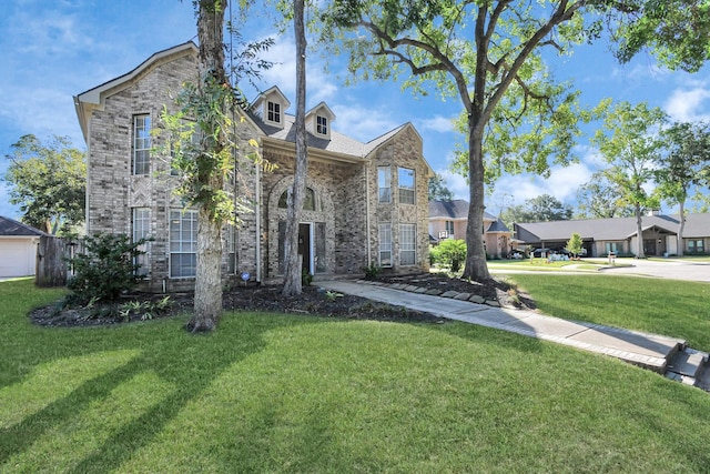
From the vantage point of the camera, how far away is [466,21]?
1362 cm

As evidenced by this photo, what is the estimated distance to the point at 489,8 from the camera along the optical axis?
483 inches

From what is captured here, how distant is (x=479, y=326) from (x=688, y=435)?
329cm

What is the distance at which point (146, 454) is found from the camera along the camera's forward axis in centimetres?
258

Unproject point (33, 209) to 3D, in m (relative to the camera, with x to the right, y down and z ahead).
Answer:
(-23.69, -2.05, 24.45)

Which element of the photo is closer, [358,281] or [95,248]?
[95,248]

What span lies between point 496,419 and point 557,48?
1451cm

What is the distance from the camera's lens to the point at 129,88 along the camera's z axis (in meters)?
9.80

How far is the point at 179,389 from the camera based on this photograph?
3.57 meters

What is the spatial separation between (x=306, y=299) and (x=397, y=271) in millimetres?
7129

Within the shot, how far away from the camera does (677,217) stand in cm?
4275

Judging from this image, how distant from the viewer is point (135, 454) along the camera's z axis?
8.47 ft

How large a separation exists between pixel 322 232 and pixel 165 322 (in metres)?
8.44

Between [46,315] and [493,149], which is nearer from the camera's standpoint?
[46,315]

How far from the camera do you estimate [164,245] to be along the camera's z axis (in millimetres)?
9836

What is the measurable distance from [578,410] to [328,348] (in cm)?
304

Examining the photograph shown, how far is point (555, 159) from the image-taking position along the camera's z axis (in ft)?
49.3

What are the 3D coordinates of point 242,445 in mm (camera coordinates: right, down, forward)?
(-920, 1705, 2709)

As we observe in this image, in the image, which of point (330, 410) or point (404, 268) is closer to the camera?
point (330, 410)

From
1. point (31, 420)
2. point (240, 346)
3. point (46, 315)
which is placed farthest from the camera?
point (46, 315)

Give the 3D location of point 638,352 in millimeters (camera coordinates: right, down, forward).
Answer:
(4423, 1800, 5172)

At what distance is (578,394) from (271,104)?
1381cm

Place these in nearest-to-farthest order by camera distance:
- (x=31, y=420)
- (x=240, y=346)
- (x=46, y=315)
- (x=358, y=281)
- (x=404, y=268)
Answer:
(x=31, y=420) → (x=240, y=346) → (x=46, y=315) → (x=358, y=281) → (x=404, y=268)
